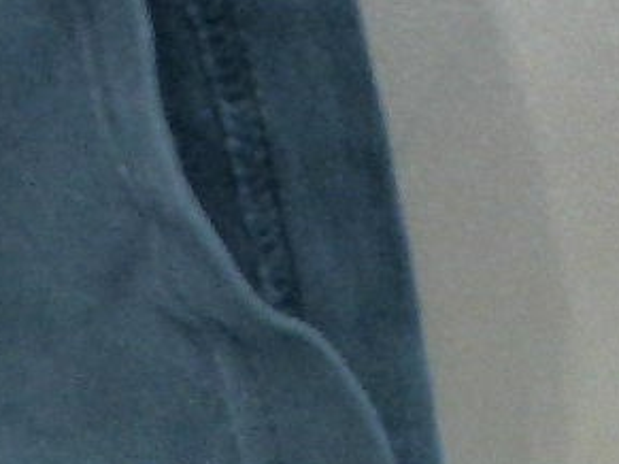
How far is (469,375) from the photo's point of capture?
14.3cm

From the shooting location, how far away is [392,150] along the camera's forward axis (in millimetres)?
135

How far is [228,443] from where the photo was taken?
0.14 m

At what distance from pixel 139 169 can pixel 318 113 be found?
0.082 feet

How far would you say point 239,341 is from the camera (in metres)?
0.14

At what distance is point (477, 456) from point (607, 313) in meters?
0.03

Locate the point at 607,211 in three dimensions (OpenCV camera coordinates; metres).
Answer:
(0.039, -0.003, 0.137)

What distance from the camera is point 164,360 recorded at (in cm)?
13.9

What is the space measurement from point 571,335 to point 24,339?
7.7 cm

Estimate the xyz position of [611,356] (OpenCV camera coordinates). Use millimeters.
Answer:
(41, 17, 141)

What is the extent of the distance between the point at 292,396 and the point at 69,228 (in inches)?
1.53

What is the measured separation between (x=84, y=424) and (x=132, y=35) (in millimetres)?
56

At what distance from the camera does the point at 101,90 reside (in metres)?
0.13

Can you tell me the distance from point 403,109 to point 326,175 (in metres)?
0.01

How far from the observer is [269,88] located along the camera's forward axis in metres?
0.13

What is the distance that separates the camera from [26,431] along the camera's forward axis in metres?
0.14

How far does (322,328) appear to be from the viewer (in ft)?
0.44

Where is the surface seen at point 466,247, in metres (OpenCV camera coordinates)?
(0.021, 0.002, 0.139)
